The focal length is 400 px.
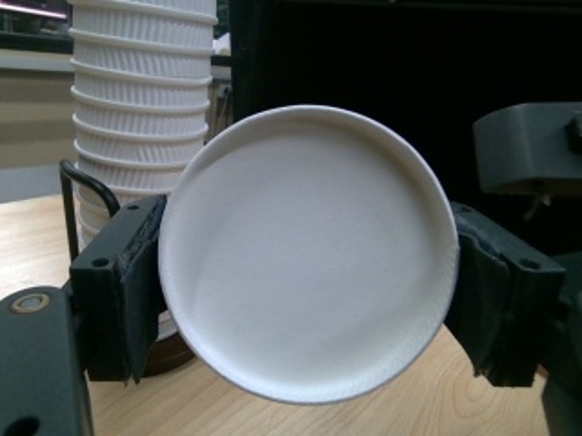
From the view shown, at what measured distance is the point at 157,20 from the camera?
0.601 feet

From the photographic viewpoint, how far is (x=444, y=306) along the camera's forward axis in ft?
0.276

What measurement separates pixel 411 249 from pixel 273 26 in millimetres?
1455

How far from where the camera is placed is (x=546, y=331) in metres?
0.075

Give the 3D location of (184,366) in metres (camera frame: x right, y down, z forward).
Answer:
(-0.073, 0.101, 0.263)

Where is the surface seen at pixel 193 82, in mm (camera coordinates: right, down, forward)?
(-53, -73, 208)

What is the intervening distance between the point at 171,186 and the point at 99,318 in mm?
160

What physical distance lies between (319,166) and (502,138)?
5.0cm

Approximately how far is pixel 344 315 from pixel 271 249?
0.021 meters

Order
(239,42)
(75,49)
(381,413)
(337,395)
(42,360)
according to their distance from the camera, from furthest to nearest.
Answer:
(239,42)
(381,413)
(75,49)
(337,395)
(42,360)

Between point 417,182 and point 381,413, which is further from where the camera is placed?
point 381,413

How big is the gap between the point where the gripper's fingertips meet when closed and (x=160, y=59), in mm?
131

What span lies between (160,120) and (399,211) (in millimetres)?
156

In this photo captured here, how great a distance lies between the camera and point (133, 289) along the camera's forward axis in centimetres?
7.5

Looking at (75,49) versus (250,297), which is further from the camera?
(75,49)

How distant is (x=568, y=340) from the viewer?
0.070m

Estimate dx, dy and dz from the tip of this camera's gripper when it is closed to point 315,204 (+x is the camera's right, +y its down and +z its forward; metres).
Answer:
(0.006, -0.005, -0.022)

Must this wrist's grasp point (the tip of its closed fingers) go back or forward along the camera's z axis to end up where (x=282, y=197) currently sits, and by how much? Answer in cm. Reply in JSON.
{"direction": "back", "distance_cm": 2.3}

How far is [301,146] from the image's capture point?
0.290ft

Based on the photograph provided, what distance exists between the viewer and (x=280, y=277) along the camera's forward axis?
0.088m

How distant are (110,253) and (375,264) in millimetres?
56

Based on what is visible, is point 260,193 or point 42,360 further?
point 260,193

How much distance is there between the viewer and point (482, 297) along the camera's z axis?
0.271 feet

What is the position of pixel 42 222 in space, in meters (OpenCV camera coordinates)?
(-0.266, 0.005, 0.398)

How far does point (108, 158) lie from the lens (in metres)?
0.206

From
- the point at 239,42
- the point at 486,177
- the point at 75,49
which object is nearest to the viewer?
the point at 486,177

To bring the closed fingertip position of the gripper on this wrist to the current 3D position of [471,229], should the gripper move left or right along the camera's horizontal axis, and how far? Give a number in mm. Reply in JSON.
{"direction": "right", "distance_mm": 40}
